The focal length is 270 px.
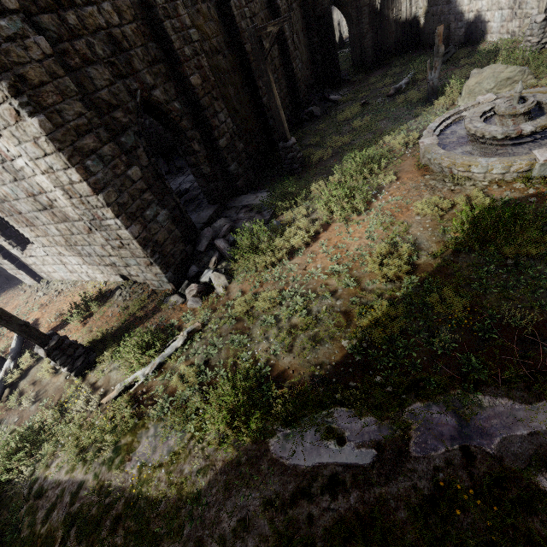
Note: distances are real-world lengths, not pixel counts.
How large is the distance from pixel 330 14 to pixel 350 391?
2292 centimetres

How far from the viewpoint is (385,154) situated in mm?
9586

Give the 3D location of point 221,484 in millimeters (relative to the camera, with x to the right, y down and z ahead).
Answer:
(-813, 3313, 4301)

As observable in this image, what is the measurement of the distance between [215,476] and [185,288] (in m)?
4.79

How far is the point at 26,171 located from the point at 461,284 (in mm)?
10377

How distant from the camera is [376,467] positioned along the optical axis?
12.2ft

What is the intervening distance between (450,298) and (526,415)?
6.51 feet

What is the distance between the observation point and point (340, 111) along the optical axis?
48.9 ft

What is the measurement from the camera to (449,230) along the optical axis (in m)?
5.93

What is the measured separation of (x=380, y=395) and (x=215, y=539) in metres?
3.14

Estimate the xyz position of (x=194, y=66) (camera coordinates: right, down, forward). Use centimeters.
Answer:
(-251, -657, 867)

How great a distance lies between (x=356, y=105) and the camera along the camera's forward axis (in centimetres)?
1479

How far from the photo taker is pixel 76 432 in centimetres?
606

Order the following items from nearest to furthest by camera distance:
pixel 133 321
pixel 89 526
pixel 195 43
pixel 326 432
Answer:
pixel 326 432 → pixel 89 526 → pixel 133 321 → pixel 195 43

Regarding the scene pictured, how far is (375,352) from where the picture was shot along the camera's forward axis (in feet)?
15.8

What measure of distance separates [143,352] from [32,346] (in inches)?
224

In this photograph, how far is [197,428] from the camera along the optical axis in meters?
5.09

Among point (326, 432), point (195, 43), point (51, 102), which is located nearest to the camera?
point (326, 432)

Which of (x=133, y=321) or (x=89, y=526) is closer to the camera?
(x=89, y=526)

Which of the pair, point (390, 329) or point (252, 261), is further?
point (252, 261)

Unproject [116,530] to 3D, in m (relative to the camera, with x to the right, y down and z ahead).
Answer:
(-2.54, 4.16, 4.43)

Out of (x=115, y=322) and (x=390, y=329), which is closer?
(x=390, y=329)

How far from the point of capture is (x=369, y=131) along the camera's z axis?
1151 cm
